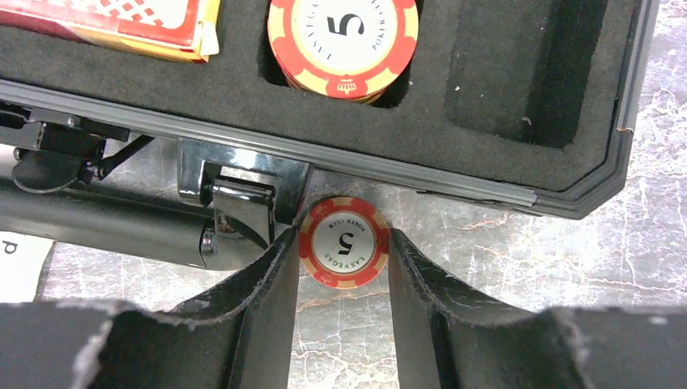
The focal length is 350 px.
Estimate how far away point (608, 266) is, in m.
0.160
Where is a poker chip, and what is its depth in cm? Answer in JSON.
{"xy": [344, 228], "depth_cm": 14.6}
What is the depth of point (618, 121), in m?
0.099
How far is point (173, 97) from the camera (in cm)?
9.0
